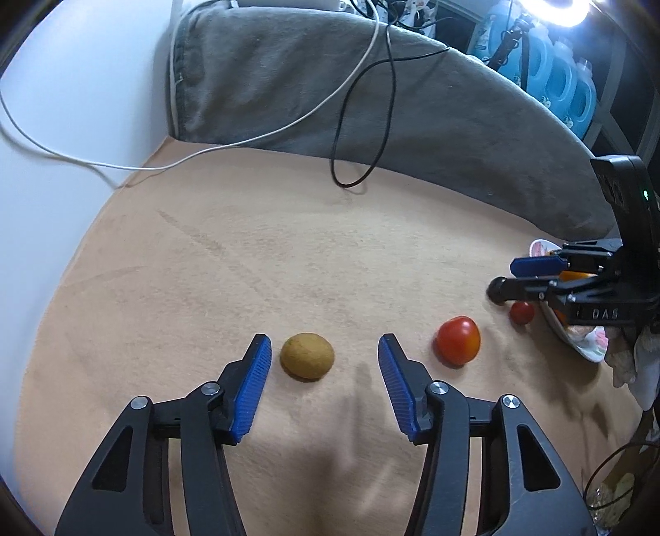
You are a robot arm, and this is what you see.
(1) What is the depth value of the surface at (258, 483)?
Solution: approximately 9.0 cm
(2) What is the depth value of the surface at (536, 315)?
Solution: approximately 19.9 cm
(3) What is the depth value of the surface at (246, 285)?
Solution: approximately 16.3 cm
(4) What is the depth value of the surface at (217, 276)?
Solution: approximately 16.2 cm
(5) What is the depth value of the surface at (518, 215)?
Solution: approximately 33.2 cm
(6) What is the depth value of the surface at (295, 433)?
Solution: approximately 11.2 cm
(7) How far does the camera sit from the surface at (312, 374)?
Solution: approximately 12.5 cm
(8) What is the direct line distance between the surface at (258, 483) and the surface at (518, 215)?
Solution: approximately 47.9 cm
